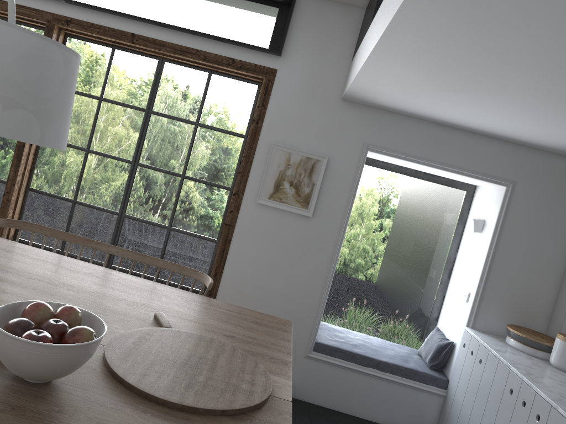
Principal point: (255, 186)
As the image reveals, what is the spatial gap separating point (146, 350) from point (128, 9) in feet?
9.94

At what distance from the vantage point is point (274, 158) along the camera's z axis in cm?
370

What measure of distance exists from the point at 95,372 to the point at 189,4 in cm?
311

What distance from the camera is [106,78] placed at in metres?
3.95

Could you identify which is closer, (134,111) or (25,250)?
(25,250)

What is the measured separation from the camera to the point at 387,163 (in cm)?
423

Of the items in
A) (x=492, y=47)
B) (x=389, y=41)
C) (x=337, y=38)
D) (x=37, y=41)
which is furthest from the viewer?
(x=337, y=38)

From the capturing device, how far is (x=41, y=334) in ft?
4.27

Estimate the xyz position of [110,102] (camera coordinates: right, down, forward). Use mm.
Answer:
(-1167, -676, 3952)

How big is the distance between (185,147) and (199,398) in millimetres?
2647

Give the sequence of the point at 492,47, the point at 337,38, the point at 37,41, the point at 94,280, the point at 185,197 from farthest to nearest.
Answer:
1. the point at 185,197
2. the point at 337,38
3. the point at 94,280
4. the point at 492,47
5. the point at 37,41

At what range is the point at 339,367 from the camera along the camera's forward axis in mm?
3707

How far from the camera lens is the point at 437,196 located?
421 centimetres

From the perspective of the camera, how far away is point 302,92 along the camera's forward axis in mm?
3695

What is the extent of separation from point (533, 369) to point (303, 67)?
8.22 ft

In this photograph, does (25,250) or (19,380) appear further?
(25,250)

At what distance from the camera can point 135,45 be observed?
381cm

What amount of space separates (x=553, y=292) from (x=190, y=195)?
9.25ft

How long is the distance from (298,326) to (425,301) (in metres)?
1.25

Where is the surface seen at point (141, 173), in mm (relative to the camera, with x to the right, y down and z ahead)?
(-919, -99, 3948)

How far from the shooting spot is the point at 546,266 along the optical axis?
11.8 ft

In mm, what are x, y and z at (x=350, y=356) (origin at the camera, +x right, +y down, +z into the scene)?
(729, 1298, 3713)

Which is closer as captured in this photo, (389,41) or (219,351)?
(219,351)
